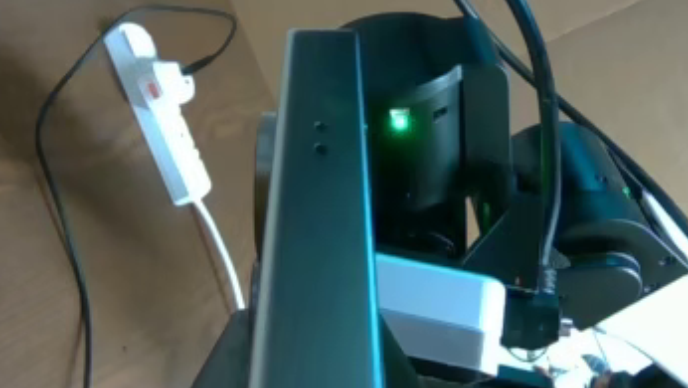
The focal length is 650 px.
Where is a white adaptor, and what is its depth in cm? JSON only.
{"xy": [158, 88], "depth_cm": 68.4}
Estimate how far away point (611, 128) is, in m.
0.93
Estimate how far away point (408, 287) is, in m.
0.15
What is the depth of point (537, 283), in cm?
17.0
